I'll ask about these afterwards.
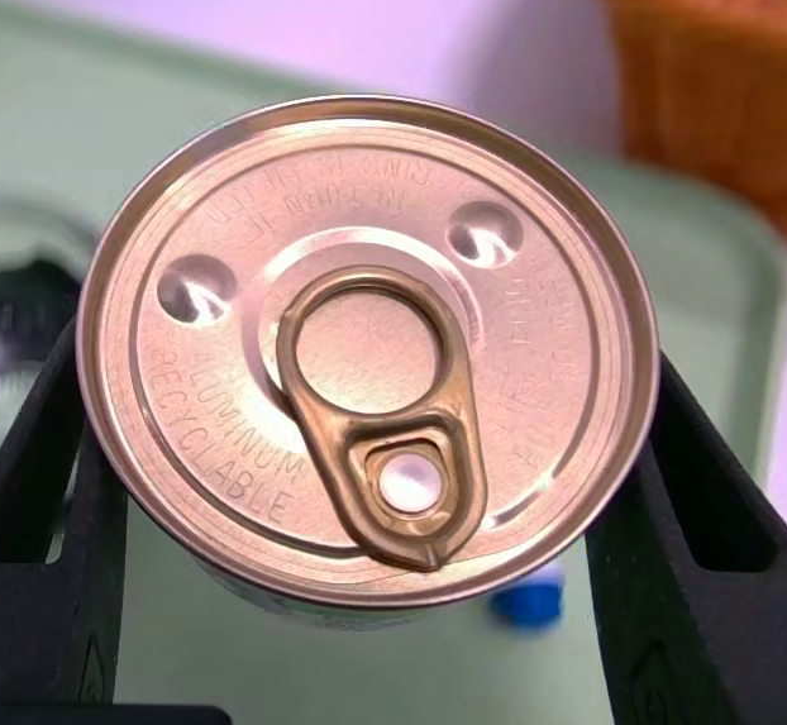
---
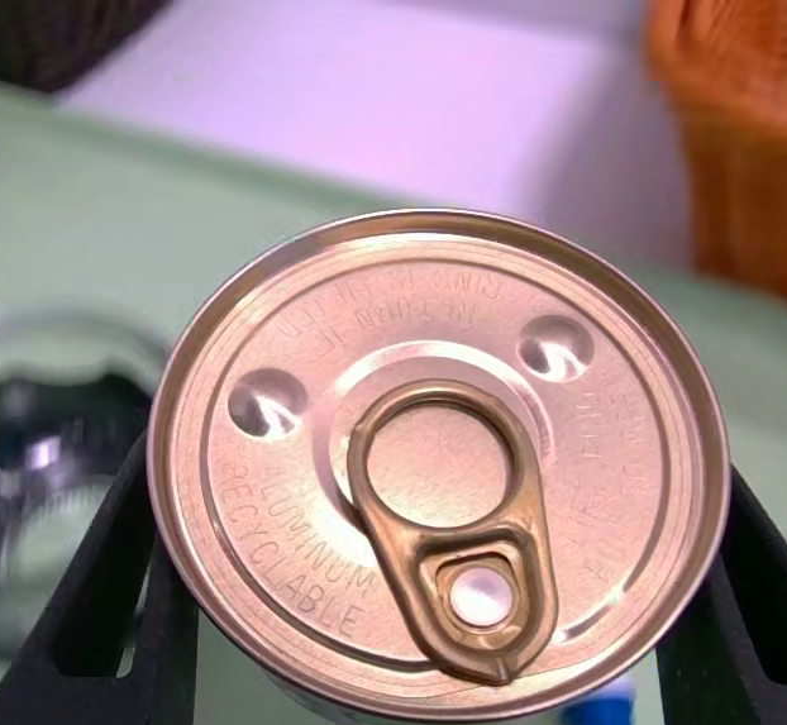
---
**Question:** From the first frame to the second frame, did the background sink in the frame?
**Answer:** yes

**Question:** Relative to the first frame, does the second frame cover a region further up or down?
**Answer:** up

